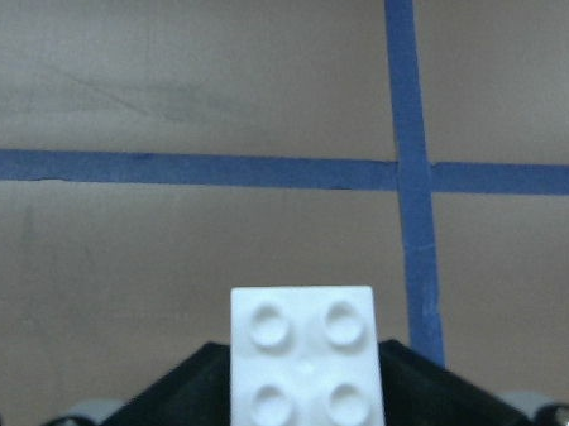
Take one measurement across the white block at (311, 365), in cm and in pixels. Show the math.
Real span ~ 2.9 cm
Opposite edges: (232, 365), (378, 365)
Span in pixels = 378 - 232 = 146 px
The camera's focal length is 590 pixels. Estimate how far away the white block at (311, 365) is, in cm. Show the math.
Distance from the camera = focal length * real span / span in pixels = 590 * 2.9 / 146 = 11.7 cm
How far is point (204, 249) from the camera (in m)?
0.18
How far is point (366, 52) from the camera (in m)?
0.20
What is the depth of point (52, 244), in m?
0.18
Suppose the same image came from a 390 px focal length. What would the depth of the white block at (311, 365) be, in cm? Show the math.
Distance from the camera = focal length * real span / span in pixels = 390 * 2.9 / 146 = 7.7 cm
